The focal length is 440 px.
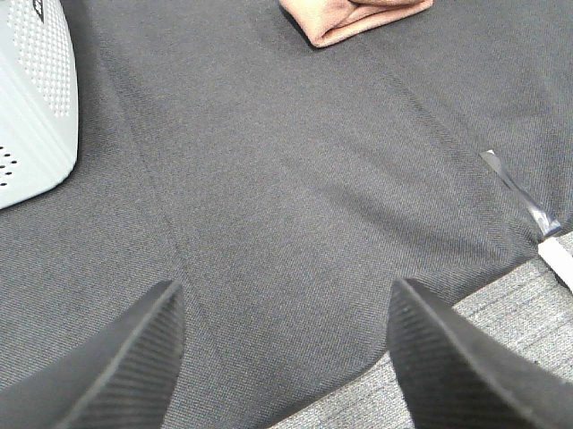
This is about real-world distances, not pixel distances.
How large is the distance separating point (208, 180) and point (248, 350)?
16.4 centimetres

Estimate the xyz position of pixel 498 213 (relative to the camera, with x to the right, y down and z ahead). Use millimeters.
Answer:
(184, 16, 384)

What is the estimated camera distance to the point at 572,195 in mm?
388

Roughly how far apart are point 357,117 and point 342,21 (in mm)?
128

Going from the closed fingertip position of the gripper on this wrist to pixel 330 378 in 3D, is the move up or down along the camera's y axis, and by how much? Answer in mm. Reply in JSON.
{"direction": "down", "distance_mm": 101}

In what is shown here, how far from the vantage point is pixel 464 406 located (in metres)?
0.077

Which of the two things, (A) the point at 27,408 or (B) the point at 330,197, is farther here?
(B) the point at 330,197

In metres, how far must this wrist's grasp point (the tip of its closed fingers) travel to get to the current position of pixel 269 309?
0.237

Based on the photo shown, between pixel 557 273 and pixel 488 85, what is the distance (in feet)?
0.692

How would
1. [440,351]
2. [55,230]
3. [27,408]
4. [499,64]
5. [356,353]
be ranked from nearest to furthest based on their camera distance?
[27,408]
[440,351]
[356,353]
[55,230]
[499,64]

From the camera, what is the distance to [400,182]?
1.340 feet

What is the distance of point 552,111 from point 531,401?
1.491 ft

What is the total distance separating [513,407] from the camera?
6.3 cm

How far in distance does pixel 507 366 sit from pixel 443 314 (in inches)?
0.80

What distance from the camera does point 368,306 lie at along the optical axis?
1.138 feet

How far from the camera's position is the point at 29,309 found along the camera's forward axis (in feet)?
1.185

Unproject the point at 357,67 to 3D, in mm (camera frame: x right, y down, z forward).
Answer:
(81, -142, 492)

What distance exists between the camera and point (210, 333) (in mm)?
342

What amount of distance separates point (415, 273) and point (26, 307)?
0.317m

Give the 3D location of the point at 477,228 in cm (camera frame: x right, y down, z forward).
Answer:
(16.4, 2.9, 37.8)

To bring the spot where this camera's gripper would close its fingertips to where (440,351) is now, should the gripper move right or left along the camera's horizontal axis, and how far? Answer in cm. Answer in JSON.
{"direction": "right", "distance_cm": 3.1}

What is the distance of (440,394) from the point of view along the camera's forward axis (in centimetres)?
8.8

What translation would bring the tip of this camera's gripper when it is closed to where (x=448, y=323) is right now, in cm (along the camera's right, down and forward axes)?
(3.4, -0.5, -2.8)

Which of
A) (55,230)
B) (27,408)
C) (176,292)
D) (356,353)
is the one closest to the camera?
(27,408)

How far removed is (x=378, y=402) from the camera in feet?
1.020

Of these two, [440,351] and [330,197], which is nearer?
[440,351]

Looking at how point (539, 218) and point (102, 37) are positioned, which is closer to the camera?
point (539, 218)
